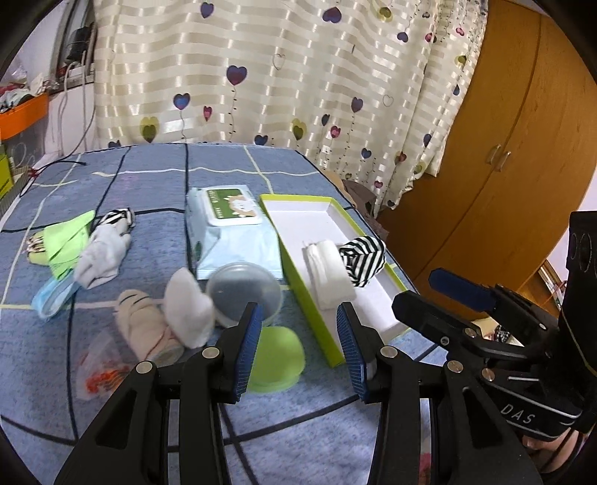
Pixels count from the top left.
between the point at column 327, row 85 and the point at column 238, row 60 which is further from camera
point at column 327, row 85

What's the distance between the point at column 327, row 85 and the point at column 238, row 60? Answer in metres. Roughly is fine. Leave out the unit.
0.28

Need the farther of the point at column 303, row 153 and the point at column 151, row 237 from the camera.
point at column 303, row 153

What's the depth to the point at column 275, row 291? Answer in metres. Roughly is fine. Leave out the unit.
0.21

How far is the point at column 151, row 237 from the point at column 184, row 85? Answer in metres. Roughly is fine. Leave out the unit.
0.44

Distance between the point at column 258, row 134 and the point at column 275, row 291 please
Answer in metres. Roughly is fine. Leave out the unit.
0.60

